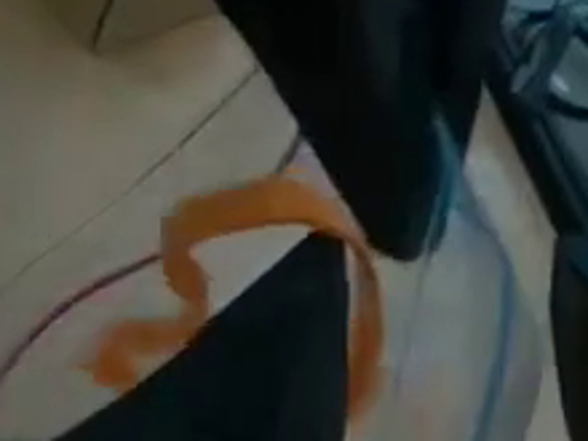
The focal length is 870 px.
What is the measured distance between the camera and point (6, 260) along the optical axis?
340 mm

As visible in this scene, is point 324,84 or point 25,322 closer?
point 324,84

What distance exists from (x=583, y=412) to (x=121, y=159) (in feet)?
1.045

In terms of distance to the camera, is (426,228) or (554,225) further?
(554,225)

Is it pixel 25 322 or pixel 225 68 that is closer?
pixel 25 322

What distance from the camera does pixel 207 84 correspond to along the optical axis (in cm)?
43.1

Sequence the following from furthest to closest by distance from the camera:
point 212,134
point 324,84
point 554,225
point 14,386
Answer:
point 554,225 > point 212,134 > point 14,386 > point 324,84

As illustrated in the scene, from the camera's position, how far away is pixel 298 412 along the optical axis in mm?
73

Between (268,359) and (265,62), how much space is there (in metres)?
0.088

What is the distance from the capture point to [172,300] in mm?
359

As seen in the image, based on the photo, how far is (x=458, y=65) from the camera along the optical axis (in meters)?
0.149

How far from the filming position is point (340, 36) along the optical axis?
0.135 meters

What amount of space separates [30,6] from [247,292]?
36.0 centimetres

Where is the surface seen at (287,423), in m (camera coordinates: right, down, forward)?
(0.000, 0.015, 0.068)

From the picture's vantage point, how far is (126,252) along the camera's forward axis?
36.4cm

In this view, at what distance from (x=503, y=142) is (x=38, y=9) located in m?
0.268

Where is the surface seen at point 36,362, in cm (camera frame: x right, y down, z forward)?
(-9.1, 5.0, 32.5)

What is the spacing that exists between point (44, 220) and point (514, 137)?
0.925ft

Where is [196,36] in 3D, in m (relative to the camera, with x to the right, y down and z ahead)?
(-0.050, -0.095, 0.446)

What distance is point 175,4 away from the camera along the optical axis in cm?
42.1

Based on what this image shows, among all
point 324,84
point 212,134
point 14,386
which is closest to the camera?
point 324,84

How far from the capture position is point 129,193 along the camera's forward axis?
0.378 meters

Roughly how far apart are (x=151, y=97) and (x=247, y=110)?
0.050 metres
